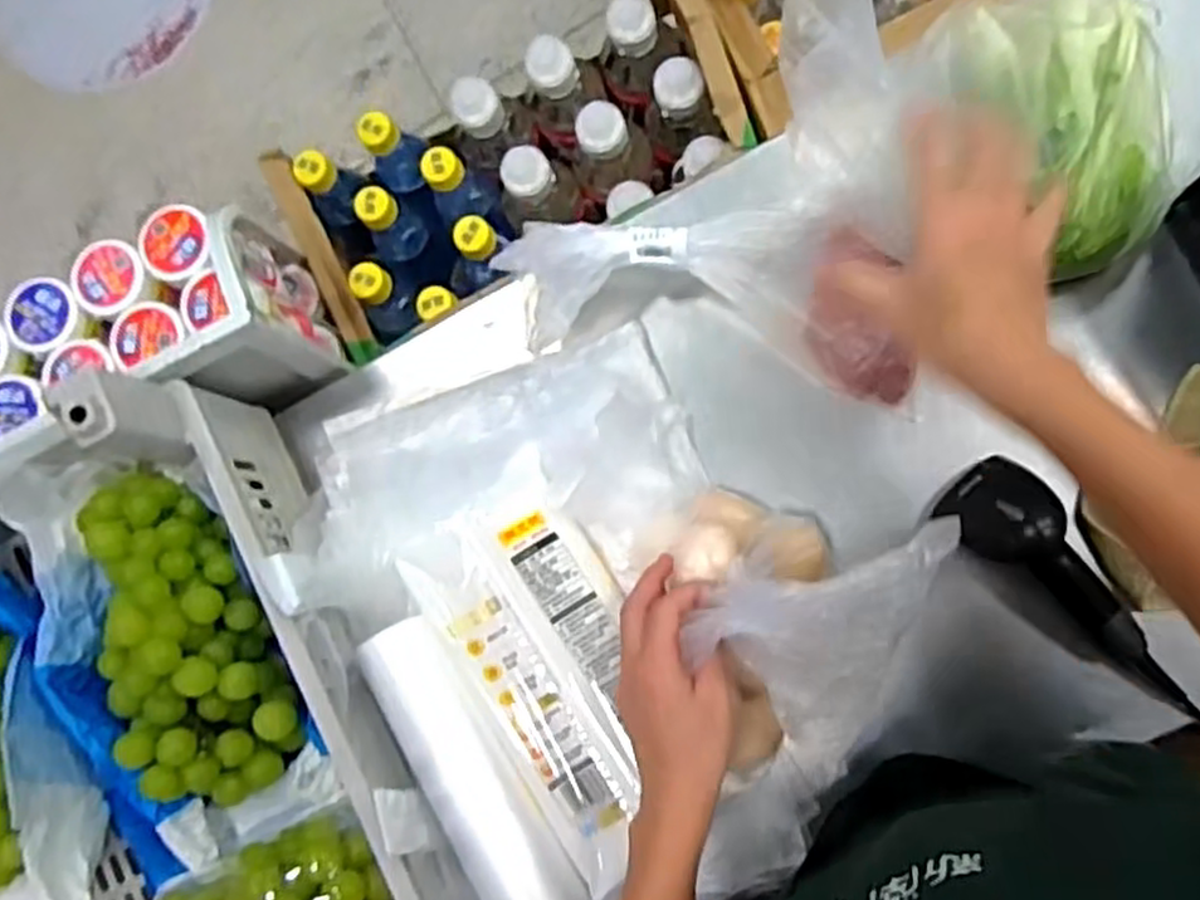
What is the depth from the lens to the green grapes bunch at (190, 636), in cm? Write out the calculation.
Edges: (105, 482), (238, 801)
Physical span parallel to the image plane: about 23.5 cm
Span in pixels = sqrt((238 - 105)^2 + (801 - 482)^2) = 346 px
Focal length: about 870 px
Depth = focal length * physical span / span in pixels = 870 * 23.5 / 346 = 59.1 cm
